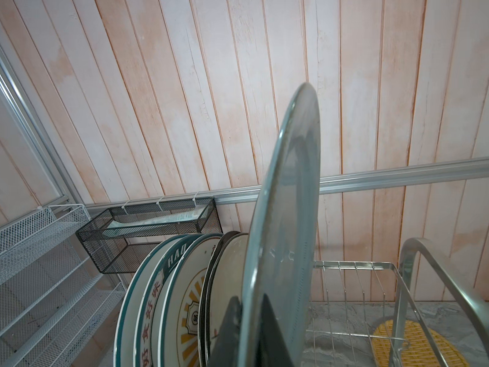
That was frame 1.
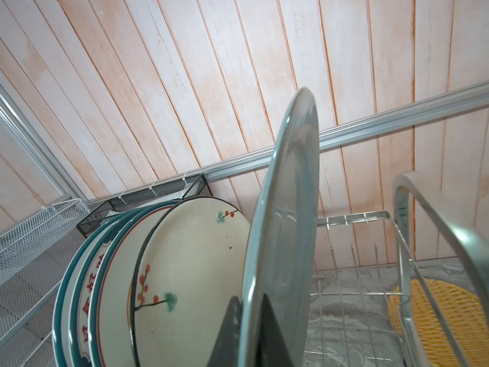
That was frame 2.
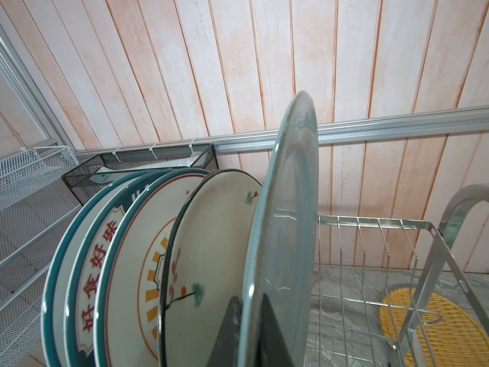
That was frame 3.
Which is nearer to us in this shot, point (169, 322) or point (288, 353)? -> point (288, 353)
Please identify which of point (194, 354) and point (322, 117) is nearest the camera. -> point (194, 354)
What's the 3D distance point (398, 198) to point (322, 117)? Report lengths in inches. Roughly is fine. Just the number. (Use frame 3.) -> 10
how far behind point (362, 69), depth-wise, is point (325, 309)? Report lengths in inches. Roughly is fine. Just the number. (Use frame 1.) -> 7
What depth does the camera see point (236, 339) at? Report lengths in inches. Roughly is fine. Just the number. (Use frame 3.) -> 3
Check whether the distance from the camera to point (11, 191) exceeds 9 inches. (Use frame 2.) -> yep
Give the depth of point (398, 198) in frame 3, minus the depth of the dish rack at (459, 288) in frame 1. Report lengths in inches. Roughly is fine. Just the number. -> 12
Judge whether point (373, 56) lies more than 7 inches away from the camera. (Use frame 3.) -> yep
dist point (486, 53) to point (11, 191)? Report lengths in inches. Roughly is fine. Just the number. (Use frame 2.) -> 42
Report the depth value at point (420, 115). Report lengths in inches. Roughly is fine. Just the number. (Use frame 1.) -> 17
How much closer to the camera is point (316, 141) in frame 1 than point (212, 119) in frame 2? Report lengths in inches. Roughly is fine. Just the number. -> 13
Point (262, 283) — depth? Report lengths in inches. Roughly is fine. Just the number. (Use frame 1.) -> 3
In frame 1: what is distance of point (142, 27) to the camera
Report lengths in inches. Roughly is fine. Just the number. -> 19
